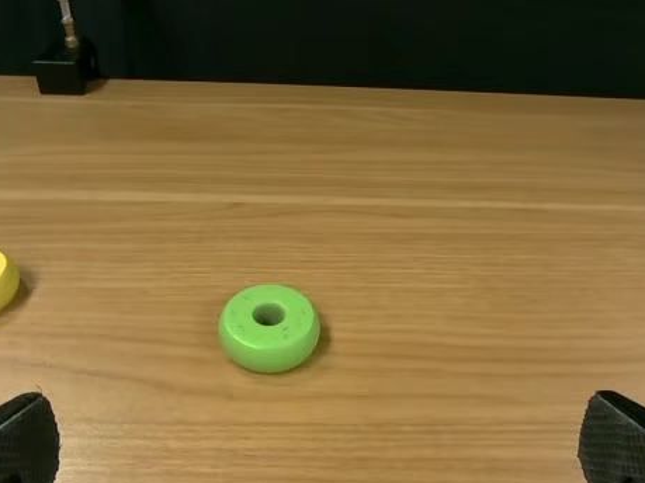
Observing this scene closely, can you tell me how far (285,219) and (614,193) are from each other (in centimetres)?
27.3

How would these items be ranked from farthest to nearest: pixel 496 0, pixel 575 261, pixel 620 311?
1. pixel 496 0
2. pixel 575 261
3. pixel 620 311

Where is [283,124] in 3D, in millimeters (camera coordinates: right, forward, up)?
(-37, 513, 111)

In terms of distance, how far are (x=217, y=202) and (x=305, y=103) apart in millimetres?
198

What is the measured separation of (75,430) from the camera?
251 millimetres

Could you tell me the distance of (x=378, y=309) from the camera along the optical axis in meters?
0.325

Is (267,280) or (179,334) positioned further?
(267,280)

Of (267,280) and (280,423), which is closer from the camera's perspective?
(280,423)

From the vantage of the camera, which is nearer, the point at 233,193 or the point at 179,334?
the point at 179,334

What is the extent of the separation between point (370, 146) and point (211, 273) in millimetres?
210

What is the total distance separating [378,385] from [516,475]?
7.5 centimetres

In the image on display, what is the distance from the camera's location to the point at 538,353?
1.002 ft

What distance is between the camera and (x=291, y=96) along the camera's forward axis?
1.857 ft

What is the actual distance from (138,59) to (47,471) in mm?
654

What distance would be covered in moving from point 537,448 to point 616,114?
44.7cm

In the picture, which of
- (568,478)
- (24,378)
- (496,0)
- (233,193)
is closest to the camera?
(568,478)

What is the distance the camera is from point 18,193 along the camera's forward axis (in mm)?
402

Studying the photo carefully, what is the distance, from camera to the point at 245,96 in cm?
56.0

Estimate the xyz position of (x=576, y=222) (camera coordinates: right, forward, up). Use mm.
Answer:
(191, 411, 14)

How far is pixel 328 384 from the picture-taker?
281 mm

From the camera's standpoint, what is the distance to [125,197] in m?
0.404

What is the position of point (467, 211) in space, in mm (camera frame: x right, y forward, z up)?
(109, 413, 23)

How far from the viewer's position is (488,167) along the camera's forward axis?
1.539 ft
